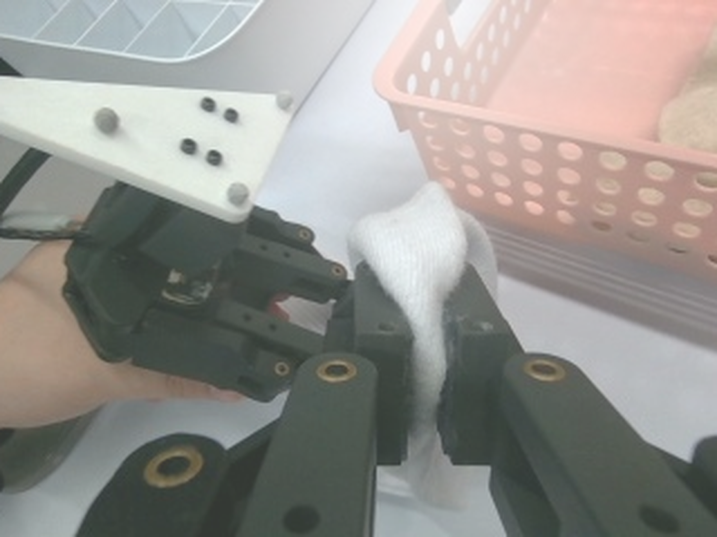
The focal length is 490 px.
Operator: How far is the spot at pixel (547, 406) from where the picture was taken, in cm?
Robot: 6.3
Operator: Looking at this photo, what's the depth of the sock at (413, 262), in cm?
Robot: 9.3
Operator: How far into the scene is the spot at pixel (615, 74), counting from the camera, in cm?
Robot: 27.0
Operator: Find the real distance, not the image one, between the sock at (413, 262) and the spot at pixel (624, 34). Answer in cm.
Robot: 27.5
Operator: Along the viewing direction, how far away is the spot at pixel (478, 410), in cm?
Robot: 7.8
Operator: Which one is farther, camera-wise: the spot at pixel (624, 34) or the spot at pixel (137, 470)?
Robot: spot at pixel (624, 34)
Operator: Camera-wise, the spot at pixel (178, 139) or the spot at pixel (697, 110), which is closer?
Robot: spot at pixel (178, 139)
